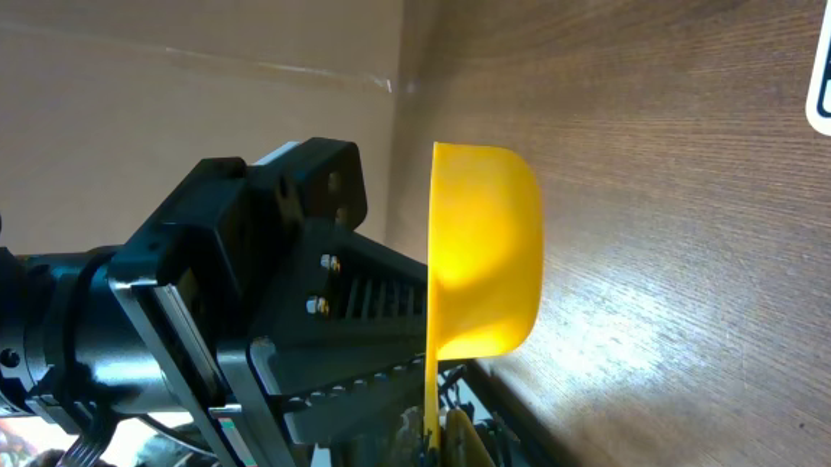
Input: For alignment with the yellow scoop at pixel x=477, y=258, what lateral step should the arm take (centimetres)? Tell me briefly.
Output: 0.9 cm right, more or less.
Input: Depth of the yellow scoop at pixel x=477, y=258 from the viewer (centimetres)? Answer in a sentence.
Output: Its depth is about 10.5 cm.
Input: Wrist camera view: which way, up or down, to aim the gripper at the yellow scoop at pixel x=477, y=258? Tell me briefly.
Output: Up, in the camera frame.
